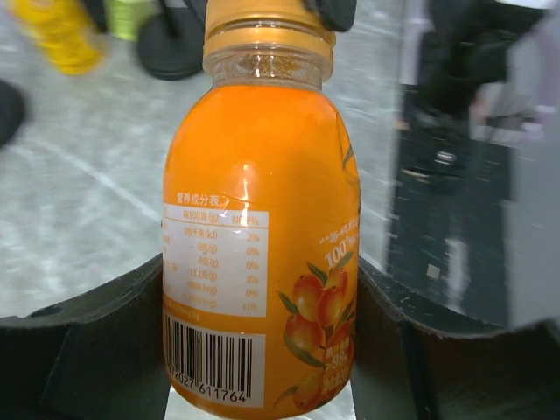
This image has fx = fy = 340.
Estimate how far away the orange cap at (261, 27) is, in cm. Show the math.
Real size ≈ 3.5 cm
Edge pixels: (205, 25), (327, 31)
Apparent size = √((327 - 205)² + (31 - 25)²) = 122 px
Depth = focal length · real size / apparent size = 340 · 3.5 / 122 = 9.8 cm
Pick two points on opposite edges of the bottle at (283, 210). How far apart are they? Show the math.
Real size ≈ 5.5 cm
Edge pixels: (163, 210), (359, 210)
Apparent size = 359 - 163 = 196 px
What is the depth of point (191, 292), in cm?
8.8
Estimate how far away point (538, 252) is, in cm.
32.9
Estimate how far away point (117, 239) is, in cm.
34.8
